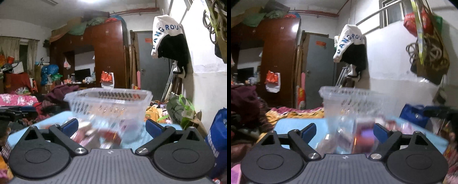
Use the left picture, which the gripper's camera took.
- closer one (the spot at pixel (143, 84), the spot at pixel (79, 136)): The spot at pixel (79, 136)
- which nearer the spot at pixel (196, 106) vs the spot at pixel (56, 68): The spot at pixel (196, 106)
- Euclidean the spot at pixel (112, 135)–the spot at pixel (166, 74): 2.7 metres
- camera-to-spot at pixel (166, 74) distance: 2.4 metres
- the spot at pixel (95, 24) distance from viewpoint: 2.4 metres
